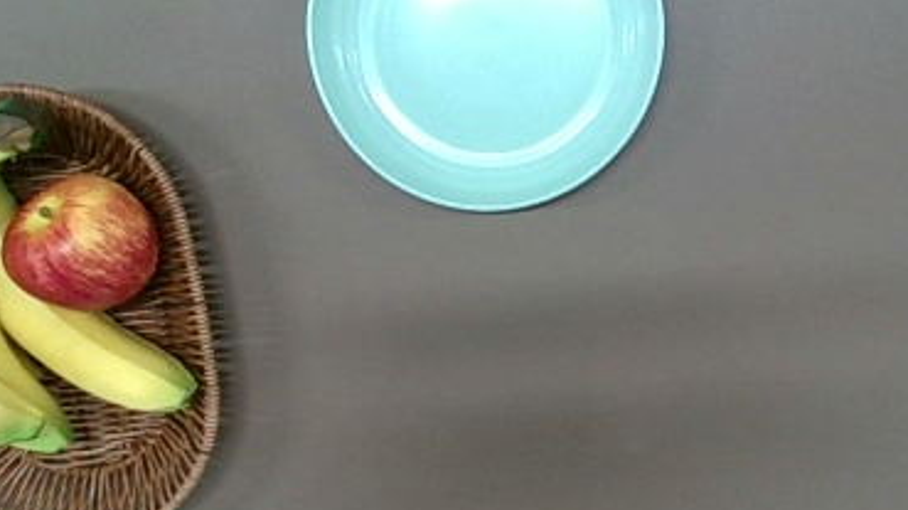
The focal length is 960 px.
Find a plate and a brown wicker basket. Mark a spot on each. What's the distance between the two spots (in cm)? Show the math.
Plate: pixel (485, 8), depth ~ 54.2 cm
Brown wicker basket: pixel (131, 464), depth ~ 58.7 cm
Gap in the image plane ~ 35.1 cm
Depth gap = 58.7 - 54.2 = 4.5 cm
Straight-line distance = sqrt(gap in the image plane**2 + depth gap**2) = sqrt(35.1**2 + 4.5**2) = 35.4 cm
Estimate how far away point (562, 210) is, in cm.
56.0
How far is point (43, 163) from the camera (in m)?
0.56
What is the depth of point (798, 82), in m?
0.54
